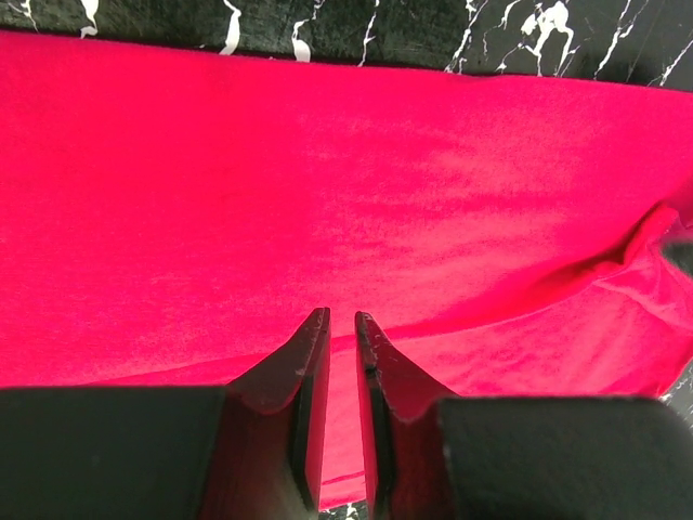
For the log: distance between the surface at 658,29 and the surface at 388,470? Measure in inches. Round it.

Looks like 10 in.

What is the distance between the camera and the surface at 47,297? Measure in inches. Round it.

About 6 in from the camera.

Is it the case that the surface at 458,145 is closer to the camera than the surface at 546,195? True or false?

True.

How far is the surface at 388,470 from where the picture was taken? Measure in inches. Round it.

Depth: 2 in.

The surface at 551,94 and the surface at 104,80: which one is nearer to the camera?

Closer: the surface at 104,80

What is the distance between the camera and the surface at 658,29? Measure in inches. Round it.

About 8 in from the camera.

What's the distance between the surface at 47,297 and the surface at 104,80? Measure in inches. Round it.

Around 3 in.

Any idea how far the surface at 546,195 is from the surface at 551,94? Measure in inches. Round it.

Estimated: 2 in.

